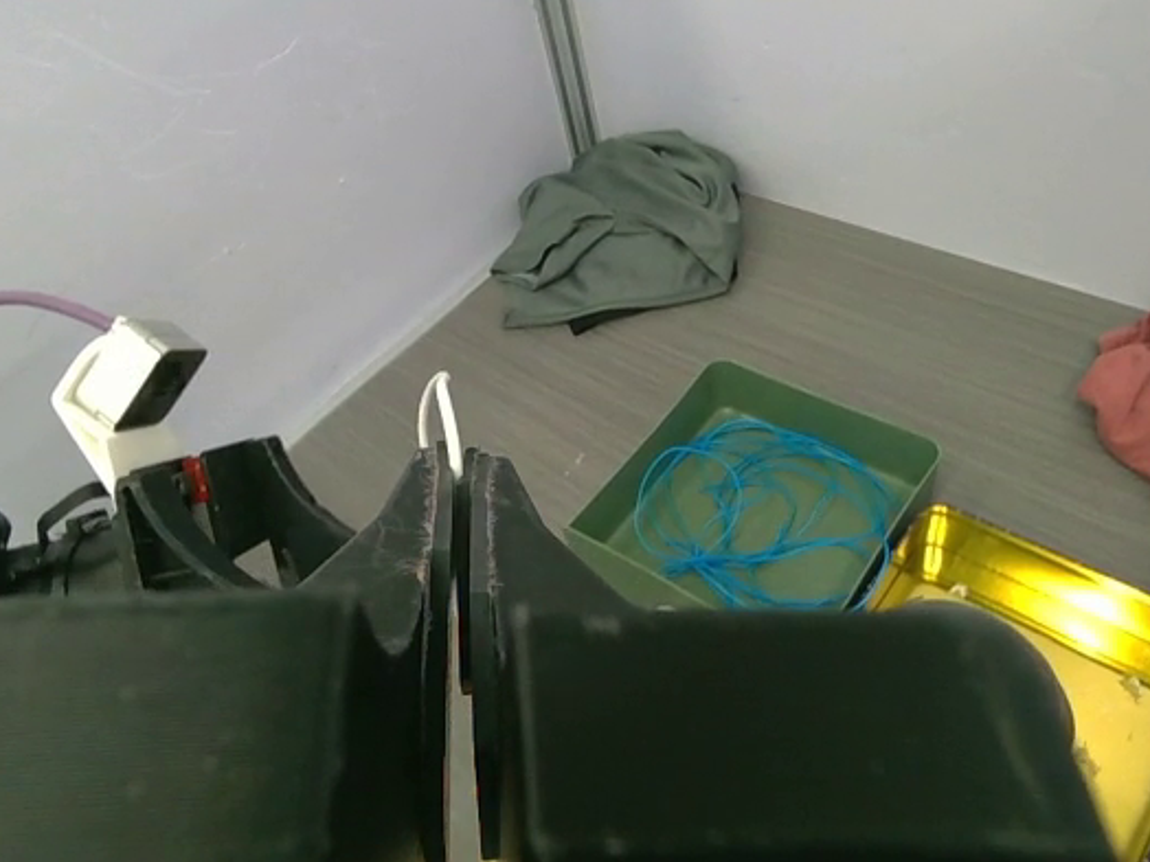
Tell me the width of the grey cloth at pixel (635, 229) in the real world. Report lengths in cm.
23.1 cm.
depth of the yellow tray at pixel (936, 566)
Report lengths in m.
0.572 m.
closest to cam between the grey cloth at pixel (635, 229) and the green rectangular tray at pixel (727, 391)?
The green rectangular tray.
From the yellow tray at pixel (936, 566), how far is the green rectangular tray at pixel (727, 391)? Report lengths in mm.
201 mm.
